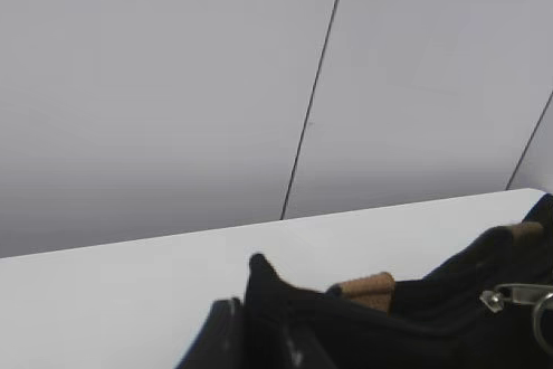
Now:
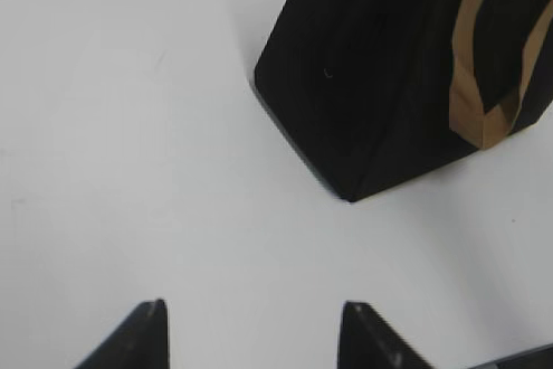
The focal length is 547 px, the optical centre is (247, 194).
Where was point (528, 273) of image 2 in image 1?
out of view
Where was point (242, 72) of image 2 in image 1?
out of view
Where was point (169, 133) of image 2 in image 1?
out of view
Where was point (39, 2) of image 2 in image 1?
out of view
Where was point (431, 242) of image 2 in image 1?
out of view
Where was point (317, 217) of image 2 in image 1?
out of view
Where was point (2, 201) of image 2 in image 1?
out of view
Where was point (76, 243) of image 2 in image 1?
out of view
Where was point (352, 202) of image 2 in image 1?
out of view
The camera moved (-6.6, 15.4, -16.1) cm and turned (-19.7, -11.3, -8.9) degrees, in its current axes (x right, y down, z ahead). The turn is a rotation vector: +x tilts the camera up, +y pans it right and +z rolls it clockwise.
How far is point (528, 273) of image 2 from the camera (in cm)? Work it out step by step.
Match in image 1: out of view, so can't triangulate
Depth by eye ≈ 42.4 cm
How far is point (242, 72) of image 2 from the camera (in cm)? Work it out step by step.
Match in image 1: out of view, so can't triangulate
Depth by eye ≈ 49.5 cm
